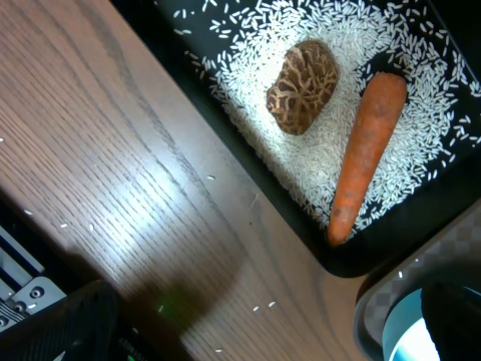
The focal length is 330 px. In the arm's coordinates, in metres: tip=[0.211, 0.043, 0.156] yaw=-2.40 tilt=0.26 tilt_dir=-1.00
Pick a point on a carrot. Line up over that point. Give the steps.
Carrot: at (384, 96)
Where the gripper would land: (260, 183)
Error right in the picture ≈ 0.085 m
Error up in the picture ≈ 0.065 m
Picture right, in the arm's axes = (cos(yaw), sin(yaw)) = (cos(-2.40), sin(-2.40)) = (-0.737, -0.675)
Picture up, in the arm's axes = (-sin(yaw), cos(yaw)) = (0.675, -0.737)
Move = error right × picture right + error up × picture up = 0.085 × (-0.737, -0.675) + 0.065 × (0.675, -0.737) = (-0.019, -0.105) m
Target = tip + move = (0.211, 0.043) + (-0.019, -0.105) = (0.192, -0.062) m
Length of the move = √((-0.019)² + (-0.105)²) = 0.107 m
Lined up to begin with (within 0.02 m)? 0.107 ≥ 0.02, so no
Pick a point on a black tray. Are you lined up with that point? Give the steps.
Black tray: at (471, 19)
Where the gripper would land: (260, 183)
Error right in the picture ≈ 0.144 m
Error up in the picture ≈ 0.117 m
Picture right, in the arm's axes = (cos(yaw), sin(yaw)) = (cos(-2.40), sin(-2.40)) = (-0.737, -0.675)
Picture up, in the arm's axes = (-sin(yaw), cos(yaw)) = (0.675, -0.737)
Move = error right × picture right + error up × picture up = 0.144 × (-0.737, -0.675) + 0.117 × (0.675, -0.737) = (-0.027, -0.183) m
Target = tip + move = (0.211, 0.043) + (-0.027, -0.183) = (0.184, -0.140) m
Length of the move = √((-0.027)² + (-0.183)²) = 0.185 m
Lined up (within 0.02 m)? 0.185 ≥ 0.02, so no
